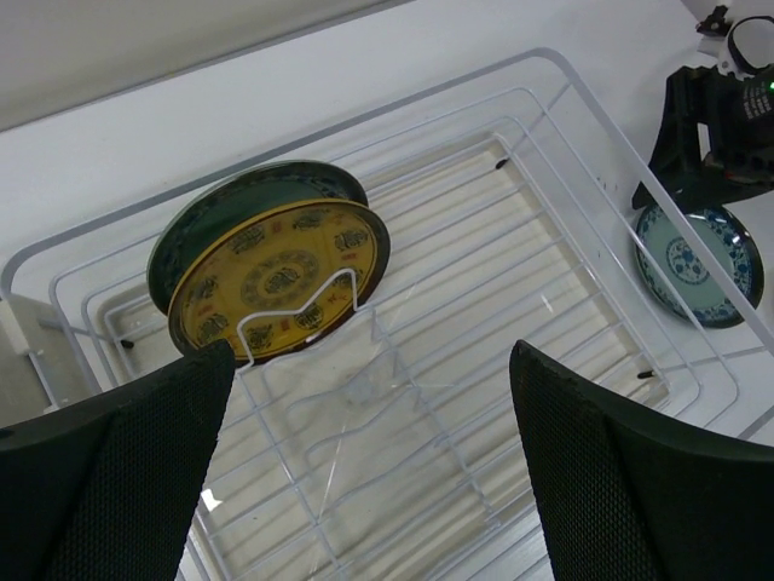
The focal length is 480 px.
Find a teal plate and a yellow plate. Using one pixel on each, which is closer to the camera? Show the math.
Teal plate: at (264, 188), depth ≈ 26.2 cm
Yellow plate: at (267, 265), depth ≈ 29.7 cm
Comparison: 26.2 < 29.7
Closer to the camera: teal plate
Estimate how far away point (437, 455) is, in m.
0.378
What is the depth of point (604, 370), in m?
0.423
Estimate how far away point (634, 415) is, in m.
0.087
